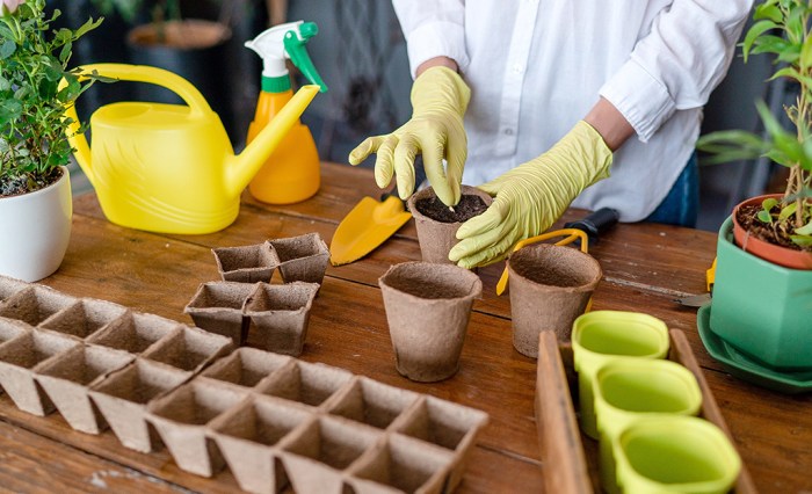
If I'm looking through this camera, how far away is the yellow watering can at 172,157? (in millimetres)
1195 millimetres

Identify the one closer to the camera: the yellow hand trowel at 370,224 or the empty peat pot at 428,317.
the empty peat pot

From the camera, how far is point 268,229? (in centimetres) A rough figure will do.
125 centimetres

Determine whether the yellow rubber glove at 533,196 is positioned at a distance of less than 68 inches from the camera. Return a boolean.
true

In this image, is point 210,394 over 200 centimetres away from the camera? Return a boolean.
false

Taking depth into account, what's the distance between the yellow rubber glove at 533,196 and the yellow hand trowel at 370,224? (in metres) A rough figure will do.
0.19 metres

